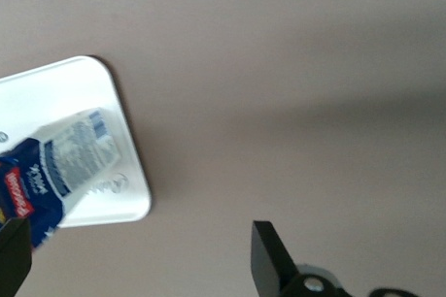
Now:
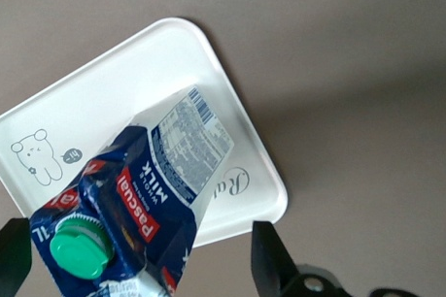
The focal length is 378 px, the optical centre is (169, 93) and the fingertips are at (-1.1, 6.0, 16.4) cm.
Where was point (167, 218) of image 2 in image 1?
[41, 205]
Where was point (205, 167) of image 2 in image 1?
[86, 172]
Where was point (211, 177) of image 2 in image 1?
[88, 179]
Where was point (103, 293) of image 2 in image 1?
out of view
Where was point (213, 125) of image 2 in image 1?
[104, 141]
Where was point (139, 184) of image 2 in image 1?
[25, 179]
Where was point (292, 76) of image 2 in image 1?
[168, 117]
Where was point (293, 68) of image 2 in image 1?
[170, 112]
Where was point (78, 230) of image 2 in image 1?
out of view
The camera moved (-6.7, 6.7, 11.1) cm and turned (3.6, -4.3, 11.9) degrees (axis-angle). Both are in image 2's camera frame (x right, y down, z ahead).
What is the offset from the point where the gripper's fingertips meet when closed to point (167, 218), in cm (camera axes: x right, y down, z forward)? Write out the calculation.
Same point in image 1: (41, 205)
Lens distortion: small
Corrected for the turn = (41, 205) rotated by (-3.6, 4.3, -11.9) degrees = (97, 250)
Parallax in x = 97 - 167 = -70 px
Pixels from centre = 97 - 169 = -72 px
Depth = (focal length × move right - pixels from centre × move ahead) / parallax = (378 × (-6.7) - (-72) × 11.1) / (-70) = (-2532.6 - (-799.2)) / (-70) = -1733.4 / (-70) = 24.8 cm
Right of the camera = (x - centre x) × depth / focal length = (167 - 169) × 24.8 / 378 = -0.1 cm
Down from the camera = (y - centre y) × depth / focal length = (218 - 93) × 24.8 / 378 = 8.2 cm
Offset = (right, down, depth) - fingertips = (-0.1, 8.2, 24.8) - (-1.1, 6.0, 16.4) = (1.0, 2.2, 8.4) cm
If I closed now, would that point be between the fingertips? no
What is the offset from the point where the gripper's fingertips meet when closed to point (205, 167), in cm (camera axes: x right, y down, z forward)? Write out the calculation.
Same point in image 1: (86, 172)
Lens distortion: small
Corrected for the turn = (86, 172) rotated by (-3.6, 4.3, -11.9) degrees = (135, 209)
Parallax in x = 135 - 205 = -70 px
Pixels from centre = 135 - 169 = -34 px
Depth = (focal length × move right - pixels from centre × move ahead) / parallax = (378 × (-6.7) - (-34) × 11.1) / (-70) = (-2532.6 - (-377.4)) / (-70) = -2155.2 / (-70) = 30.8 cm
Right of the camera = (x - centre x) × depth / focal length = (205 - 169) × 30.8 / 378 = 2.9 cm
Down from the camera = (y - centre y) × depth / focal length = (167 - 93) × 30.8 / 378 = 6.0 cm
Offset = (right, down, depth) - fingertips = (2.9, 6.0, 30.8) - (-1.1, 6.0, 16.4) = (4.0, 0.0, 14.4) cm
If I closed now, would that point be between the fingertips? no
